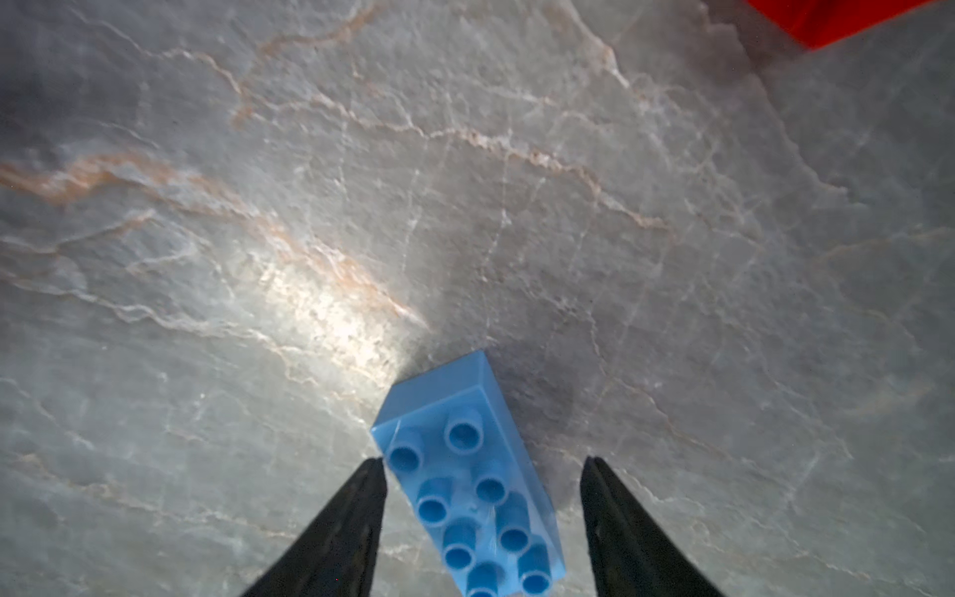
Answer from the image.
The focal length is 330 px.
Distance between end-effector fingertips and the light blue brick (cm)?
2.6cm from the fingertips.
